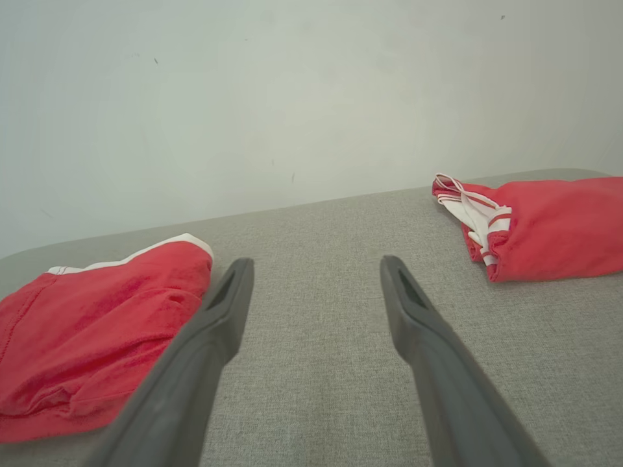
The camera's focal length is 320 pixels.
If you measured from the camera, would pixel 260,144 or pixel 544,388 be closer?
=> Should be pixel 544,388.
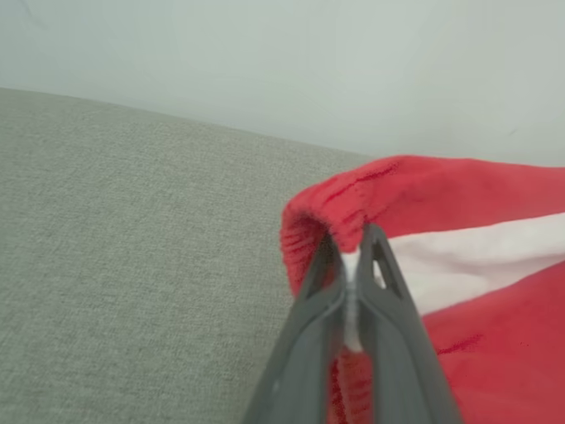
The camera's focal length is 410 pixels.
If you measured from the camera, would pixel 175,327 or pixel 177,233 be closer?
=> Should be pixel 175,327.
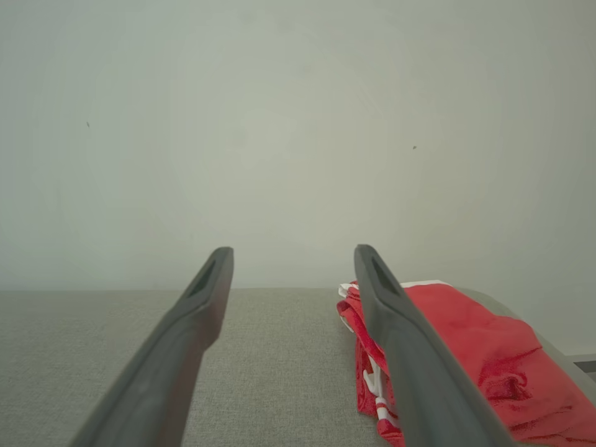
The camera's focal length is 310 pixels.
If you measured from the camera, would pixel 50,329 or pixel 259,184 be closer?
=> Should be pixel 50,329.
